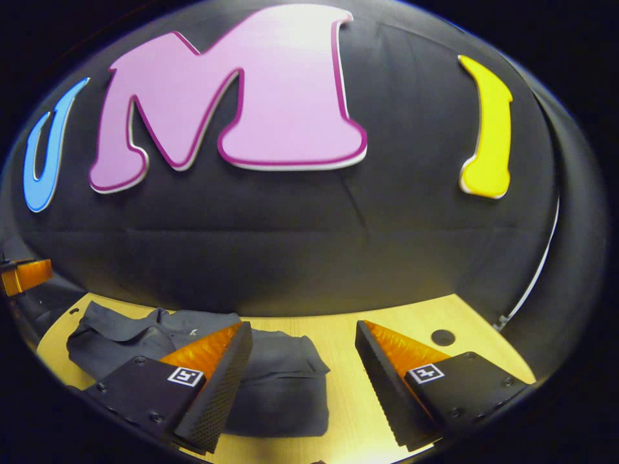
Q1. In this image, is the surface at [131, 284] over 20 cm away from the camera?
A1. yes

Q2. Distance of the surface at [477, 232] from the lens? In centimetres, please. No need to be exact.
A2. 29 cm

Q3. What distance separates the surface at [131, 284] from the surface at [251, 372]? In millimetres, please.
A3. 295 mm

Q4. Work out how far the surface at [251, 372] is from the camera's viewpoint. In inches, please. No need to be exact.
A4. 9 in

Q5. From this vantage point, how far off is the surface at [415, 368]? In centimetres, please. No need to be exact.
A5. 7 cm

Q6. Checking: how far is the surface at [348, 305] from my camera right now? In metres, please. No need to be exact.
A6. 0.36 m

